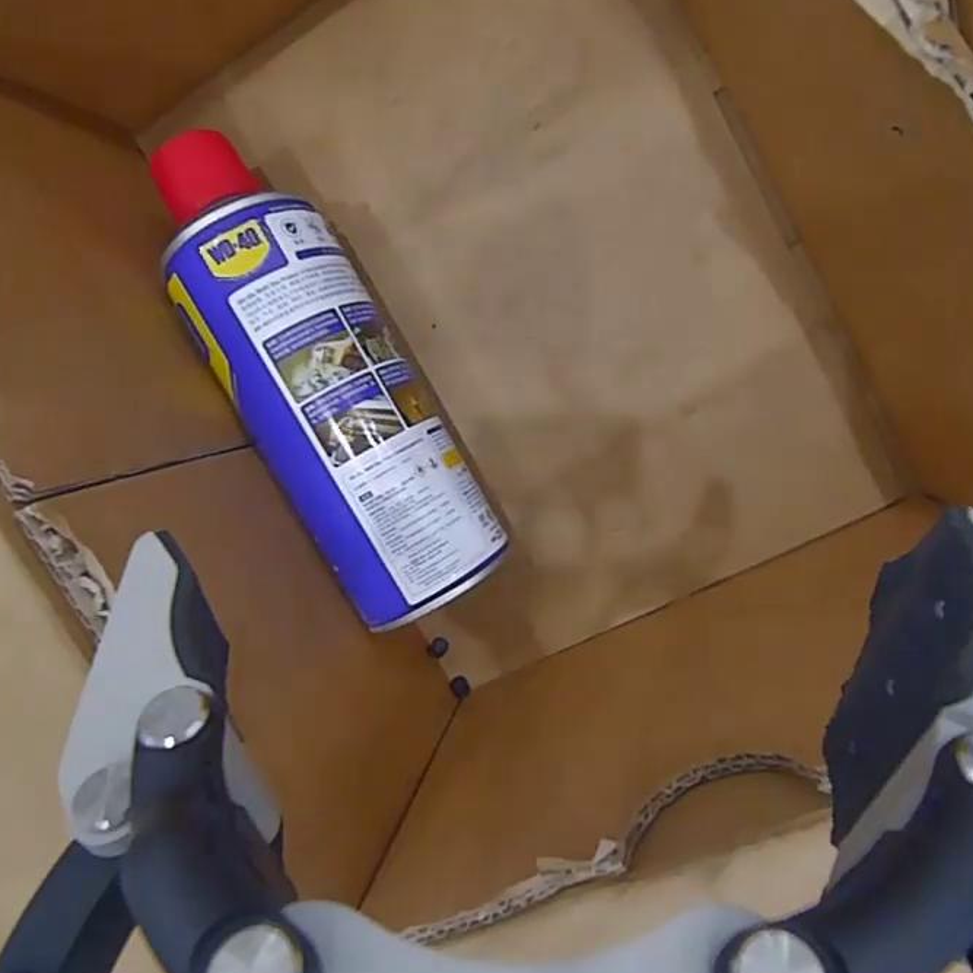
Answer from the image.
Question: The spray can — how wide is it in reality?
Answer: 63 millimetres

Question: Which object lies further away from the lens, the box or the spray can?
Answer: The spray can

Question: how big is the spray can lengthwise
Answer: 195 millimetres

